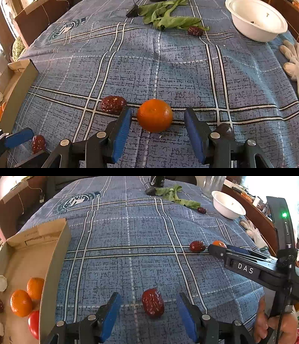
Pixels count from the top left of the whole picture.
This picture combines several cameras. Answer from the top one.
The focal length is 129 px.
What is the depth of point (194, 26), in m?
0.209
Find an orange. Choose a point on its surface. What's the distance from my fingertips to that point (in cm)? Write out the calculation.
Where the fingertips would meet: at (158, 112), depth ≈ 12.9 cm
Orange: at (155, 115), depth ≈ 10.7 cm
Forward = object depth − fingertip depth = 10.7 − 12.9 = -2.2 cm
Right of the fingertips ≈ -0.3 cm
Down from the fingertips ≈ -0.3 cm
Straight-line distance = √(forward² + right² + down²) = √((-2.2)² + (-0.3)² + (-0.3)²) = 2.2 cm
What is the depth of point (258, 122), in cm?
10.4
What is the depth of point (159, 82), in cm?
15.1
